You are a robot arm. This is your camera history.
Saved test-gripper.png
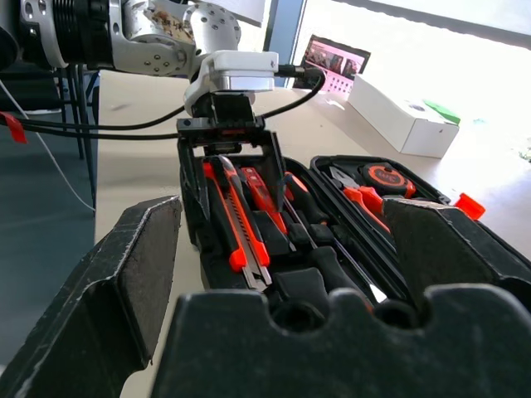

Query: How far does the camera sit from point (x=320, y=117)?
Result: Approximately 61.2 cm.
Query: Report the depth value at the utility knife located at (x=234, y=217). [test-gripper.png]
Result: Maybe 26.3 cm.
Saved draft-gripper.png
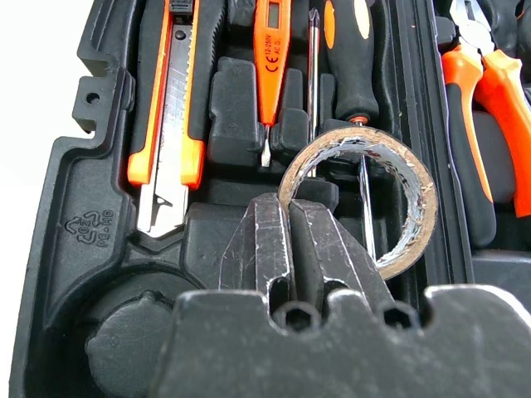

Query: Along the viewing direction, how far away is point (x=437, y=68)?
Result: The depth is 16.0 cm.
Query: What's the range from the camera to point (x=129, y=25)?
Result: It's roughly 14.8 cm from the lens.
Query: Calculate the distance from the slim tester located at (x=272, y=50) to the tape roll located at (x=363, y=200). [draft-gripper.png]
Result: Looks like 8.2 cm.
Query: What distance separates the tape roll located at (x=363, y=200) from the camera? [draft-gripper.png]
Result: About 14.2 cm.
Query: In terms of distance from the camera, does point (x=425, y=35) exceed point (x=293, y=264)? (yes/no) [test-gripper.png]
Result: yes
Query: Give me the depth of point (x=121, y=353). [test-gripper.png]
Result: Point (x=121, y=353) sits about 6.3 cm away.
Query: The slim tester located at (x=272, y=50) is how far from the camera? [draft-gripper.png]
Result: I'd estimate 15.7 cm.
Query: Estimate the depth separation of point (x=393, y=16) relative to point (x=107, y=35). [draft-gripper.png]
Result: Just about 3.0 cm.
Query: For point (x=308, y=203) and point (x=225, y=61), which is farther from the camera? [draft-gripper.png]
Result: Point (x=225, y=61) is farther.
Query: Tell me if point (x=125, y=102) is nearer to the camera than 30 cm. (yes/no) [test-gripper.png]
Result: no
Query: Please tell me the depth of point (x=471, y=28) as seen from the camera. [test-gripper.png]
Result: 71.6 cm from the camera.
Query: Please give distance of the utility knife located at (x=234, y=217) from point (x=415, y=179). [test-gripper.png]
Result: It's about 26.0 cm.
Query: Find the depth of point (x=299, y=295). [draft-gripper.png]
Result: Point (x=299, y=295) sits about 6.9 cm away.
